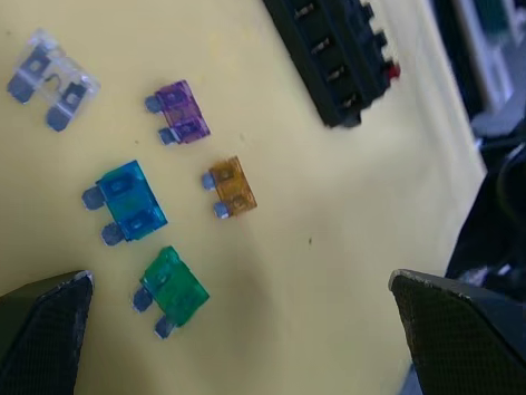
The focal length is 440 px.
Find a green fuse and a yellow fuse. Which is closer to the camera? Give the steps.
Green fuse: at (174, 289), depth ≈ 11.2 cm
Yellow fuse: at (232, 185), depth ≈ 14.0 cm
Compare the depths: 11.2 < 14.0
Closer: green fuse
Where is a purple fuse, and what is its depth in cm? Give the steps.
Location: (177, 109)
Edge pixels: (163, 87), (188, 141)
Apparent size = sqrt((188 - 163)^2 + (141 - 87)^2) = 60 px
Real size ≈ 1.7 cm
Depth = focal length * real size / apparent size = 440 * 1.7 / 60 = 12.5 cm
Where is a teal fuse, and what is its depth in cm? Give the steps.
Location: (129, 202)
Edge pixels: (106, 174), (139, 239)
Apparent size = sqrt((139 - 106)^2 + (239 - 174)^2) = 73 px
Real size ≈ 1.7 cm
Depth = focal length * real size / apparent size = 440 * 1.7 / 73 = 10.2 cm
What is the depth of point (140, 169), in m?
0.118
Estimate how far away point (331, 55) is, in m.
0.204
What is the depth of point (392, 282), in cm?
10.5
